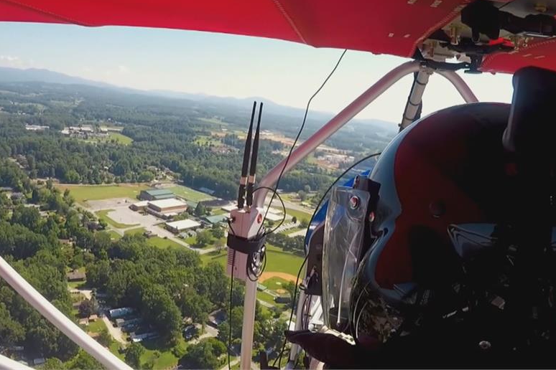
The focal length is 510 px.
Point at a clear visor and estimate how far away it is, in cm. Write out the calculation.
Location: (341, 251)
Opposite edges: (332, 328), (350, 188)
Apparent size = √((350 − 332)² + (328 − 188)²) = 141 px
True size ≈ 16.1 cm
Distance from the camera = focal length × true size / apparent size = 510 × 16.1 / 141 = 58.2 cm
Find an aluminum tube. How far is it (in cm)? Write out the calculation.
Location: (334, 125)
Opposite edges: (253, 197), (417, 61)
Apparent size = √((417 − 253)² + (197 − 61)²) = 213 px
True size ≈ 42.0 cm
Distance from the camera = focal length × true size / apparent size = 510 × 42.0 / 213 = 100.6 cm
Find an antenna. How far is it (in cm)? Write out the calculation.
Location: (246, 161)
Opposite edges: (238, 209), (254, 101)
Apparent size = √((254 − 238)² + (209 − 101)²) = 109 px
True size ≈ 21.3 cm
Distance from the camera = focal length × true size / apparent size = 510 × 21.3 / 109 = 99.7 cm
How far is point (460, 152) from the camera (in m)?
0.485
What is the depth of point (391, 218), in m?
0.510
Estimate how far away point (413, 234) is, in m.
0.489
